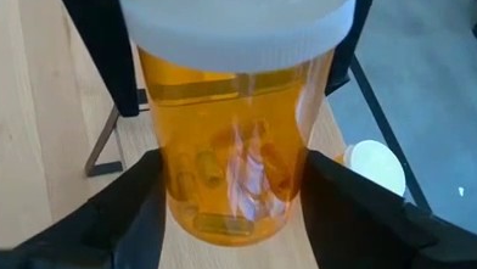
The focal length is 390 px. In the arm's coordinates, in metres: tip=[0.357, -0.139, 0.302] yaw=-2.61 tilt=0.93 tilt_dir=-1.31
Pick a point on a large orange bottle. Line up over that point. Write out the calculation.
Large orange bottle: at (239, 4)
Going straight down, the gripper lands at: (232, 175)
Gap right in the image ≈ -0.020 m
Gap up in the image ≈ 0.014 m
Image right, in the arm's axes = (cos(yaw), sin(yaw)) = (cos(-2.61), sin(-2.61)) = (-0.862, -0.507)
Image up, in the arm's axes = (-sin(yaw), cos(yaw)) = (0.507, -0.862)
Move = gap right × image right + gap up × image up = -0.020 × (-0.862, -0.507) + 0.014 × (0.507, -0.862) = (0.024, -0.002) m
Goal = tip + move = (0.357, -0.139) + (0.024, -0.002) = (0.381, -0.141) m
Distance to move = √(0.024² + (-0.002)²) = 0.024 m
Already lined up (within 0.02 m)? 0.024 ≥ 0.02, so no
